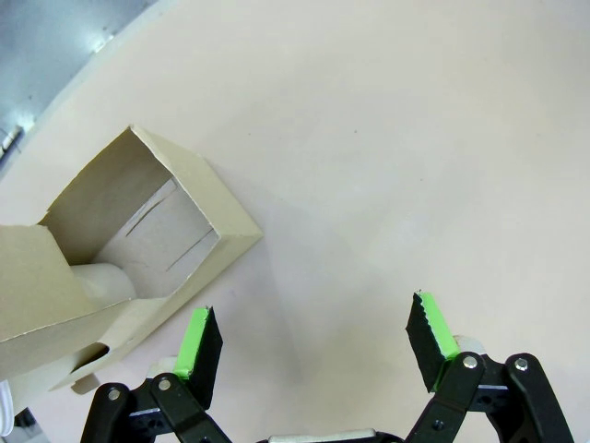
range the surface at (349, 140) to the carrier near (157, 231) (m): 0.167
estimated depth of the carrier near (157, 231) (m): 0.256
measured distance the surface at (397, 387) to the surface at (545, 232) (m): 0.167
dist the surface at (495, 245) to the surface at (347, 165) (m): 0.128
viewer distance to the surface at (545, 232) (m): 0.212
measured depth of the surface at (347, 165) (m): 0.238
line length the surface at (288, 101) to the surface at (206, 90) (m): 0.071
the surface at (288, 101) depth value (m): 0.247
